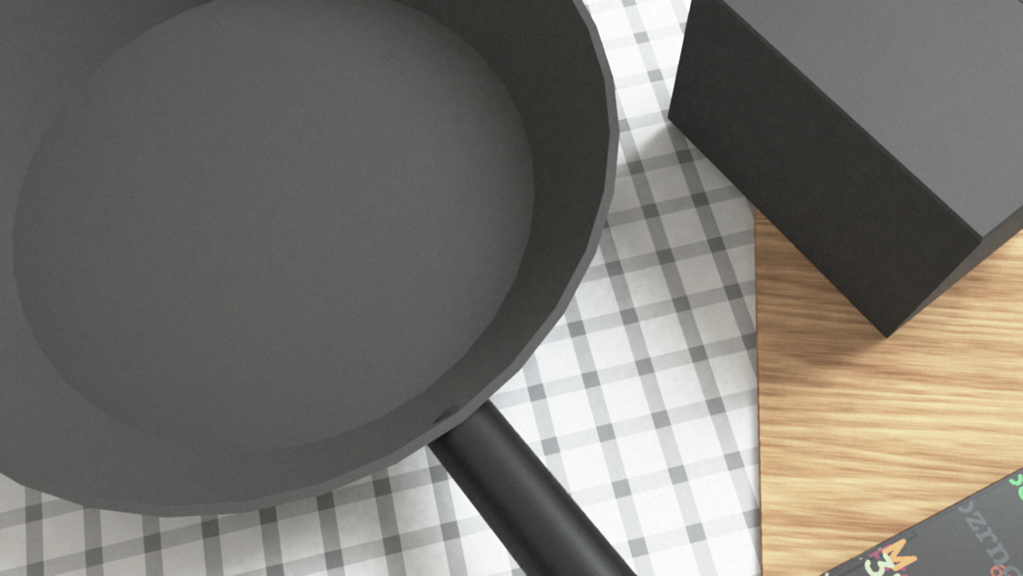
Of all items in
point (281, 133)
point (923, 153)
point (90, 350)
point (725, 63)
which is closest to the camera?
point (923, 153)

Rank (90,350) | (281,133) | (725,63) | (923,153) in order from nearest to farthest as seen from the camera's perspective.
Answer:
(923,153)
(725,63)
(90,350)
(281,133)

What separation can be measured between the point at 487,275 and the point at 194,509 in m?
0.119

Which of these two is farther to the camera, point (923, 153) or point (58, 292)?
point (58, 292)

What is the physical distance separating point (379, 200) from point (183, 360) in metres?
0.085

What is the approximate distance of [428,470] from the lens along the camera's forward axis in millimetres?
288

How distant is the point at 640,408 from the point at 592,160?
0.081 meters

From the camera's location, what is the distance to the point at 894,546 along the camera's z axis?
25.8 cm

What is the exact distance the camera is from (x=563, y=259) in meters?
0.279

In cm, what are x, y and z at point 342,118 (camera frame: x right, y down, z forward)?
(-6.2, -6.3, 33.7)

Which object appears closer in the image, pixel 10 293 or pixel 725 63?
pixel 725 63

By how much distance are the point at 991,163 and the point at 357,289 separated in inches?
7.62

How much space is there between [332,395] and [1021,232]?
9.30 inches

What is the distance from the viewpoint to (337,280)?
0.311 metres

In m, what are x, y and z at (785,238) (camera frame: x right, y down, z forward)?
(0.093, -0.017, 0.311)

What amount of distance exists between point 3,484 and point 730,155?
260 mm

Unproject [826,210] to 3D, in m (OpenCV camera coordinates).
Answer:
(0.096, -0.024, 0.280)

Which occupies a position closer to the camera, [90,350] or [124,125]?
[90,350]

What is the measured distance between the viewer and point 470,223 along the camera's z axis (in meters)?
0.317

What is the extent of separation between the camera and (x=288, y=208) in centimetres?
32.3

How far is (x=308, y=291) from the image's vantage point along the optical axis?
310 mm

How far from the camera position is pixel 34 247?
32.1 centimetres

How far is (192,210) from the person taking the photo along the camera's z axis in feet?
1.064
